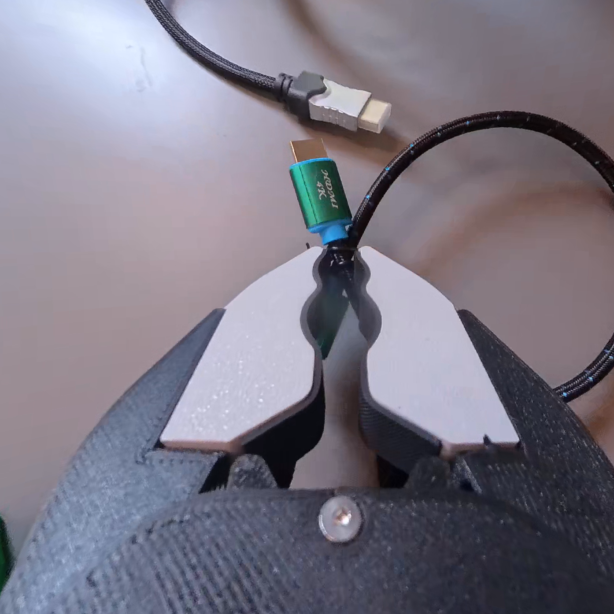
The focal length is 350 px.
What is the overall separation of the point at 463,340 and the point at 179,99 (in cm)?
19.0

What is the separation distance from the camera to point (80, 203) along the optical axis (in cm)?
19.0

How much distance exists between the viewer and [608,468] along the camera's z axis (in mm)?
58

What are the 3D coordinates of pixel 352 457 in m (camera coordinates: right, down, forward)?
(0.022, 0.065, 0.163)

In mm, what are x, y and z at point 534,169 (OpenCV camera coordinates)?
(114, -69, 159)

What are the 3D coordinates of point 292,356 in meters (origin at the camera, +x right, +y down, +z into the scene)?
(-0.002, 0.010, 0.083)

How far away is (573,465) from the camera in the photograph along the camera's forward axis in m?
0.059

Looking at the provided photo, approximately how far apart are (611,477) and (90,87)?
0.856 feet

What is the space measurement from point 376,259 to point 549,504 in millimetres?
78

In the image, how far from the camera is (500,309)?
0.517 feet

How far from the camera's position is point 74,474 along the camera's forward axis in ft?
0.217

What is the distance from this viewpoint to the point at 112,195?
0.616 ft

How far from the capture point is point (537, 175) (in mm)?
159

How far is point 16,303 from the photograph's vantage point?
0.623 ft

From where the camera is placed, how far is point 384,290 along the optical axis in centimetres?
10.1

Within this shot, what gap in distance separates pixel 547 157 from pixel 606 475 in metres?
0.161
